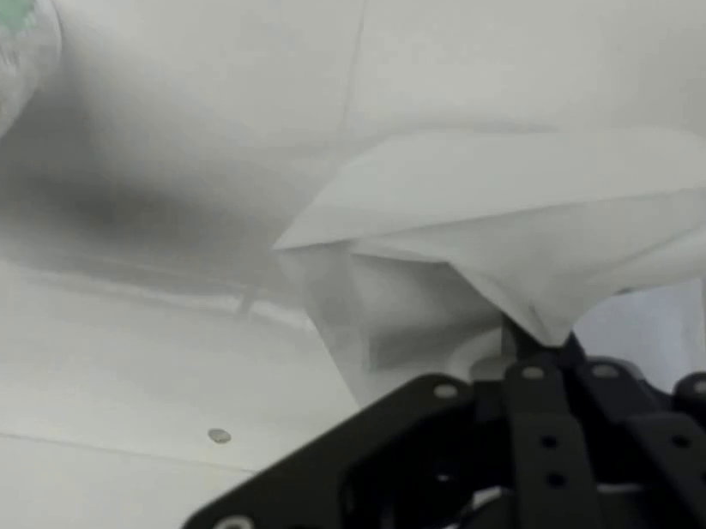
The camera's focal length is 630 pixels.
Prompt: Estimate the camera's range to the spot at pixel x=178, y=462.
A: 638 mm
B: 1410 mm
C: 429 mm
D: 948 mm
Response: C

Prompt: How far away from the viewer does the spot at pixel x=368, y=441 sit?
A: 104 mm
B: 54 mm
C: 202 mm
Response: A

Prompt: Which is closest to the camera between the spot at pixel x=120, y=442 and the spot at pixel x=328, y=175?
A: the spot at pixel x=120, y=442
B: the spot at pixel x=328, y=175
Response: B

Prompt: Depth to the spot at pixel x=163, y=177, please.
A: 305 mm
B: 174 mm
C: 99 mm
D: 535 mm
Response: A

Prompt: What distance separates the spot at pixel x=328, y=175 from the spot at pixel x=120, y=442?
A: 388 mm
B: 246 mm
Response: B

